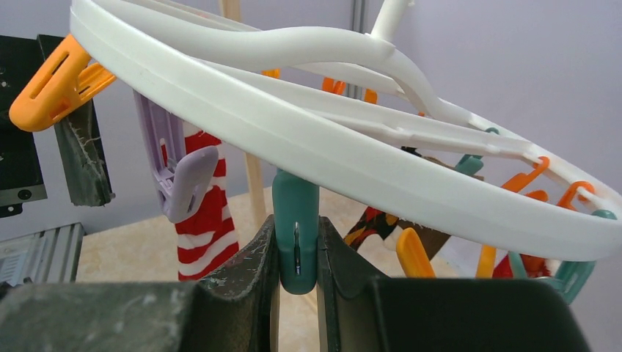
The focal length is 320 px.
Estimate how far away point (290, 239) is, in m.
0.112
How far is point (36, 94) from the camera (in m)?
0.158
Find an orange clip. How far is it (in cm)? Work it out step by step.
Pixel: (63, 84)
Endpoints: (36, 73), (73, 109)
Apparent size = √((73 - 36)² + (109 - 73)²) = 52 px
Physical size ≈ 2.8 cm
Depth = focal length · physical size / apparent size = 320 · 2.8 / 52 = 17.2 cm
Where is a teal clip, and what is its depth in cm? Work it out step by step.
Pixel: (294, 191)
Endpoints: (276, 232), (317, 232)
Apparent size = 317 - 276 = 41 px
Physical size ≈ 1.5 cm
Depth = focal length · physical size / apparent size = 320 · 1.5 / 41 = 11.7 cm
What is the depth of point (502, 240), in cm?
9.7
